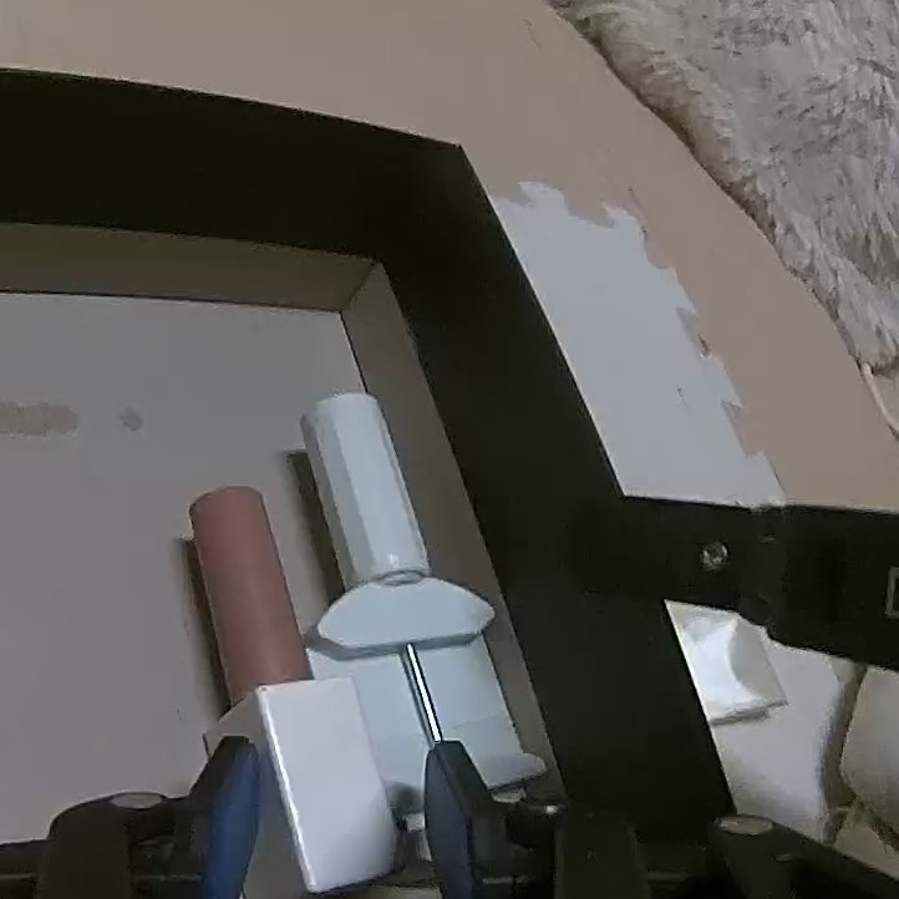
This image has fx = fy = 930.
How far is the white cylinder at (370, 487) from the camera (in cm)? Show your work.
Actual size ≈ 1.9 cm
Edges: (323, 502), (403, 478)
Size in the image = √((403 - 323)² + (502 - 478)²) = 84 px
Distance = focal length × actual size / size in the image = 930 × 1.9 / 84 = 21.0 cm
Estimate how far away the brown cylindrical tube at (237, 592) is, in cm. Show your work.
Actual size ≈ 1.6 cm
Edges: (208, 600), (284, 580)
Size in the image = √((284 - 208)² + (600 - 580)²) = 79 px
Distance = focal length × actual size / size in the image = 930 × 1.6 / 79 = 18.8 cm
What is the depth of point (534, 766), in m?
0.199
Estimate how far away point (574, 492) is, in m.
0.192
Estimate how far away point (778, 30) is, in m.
0.395
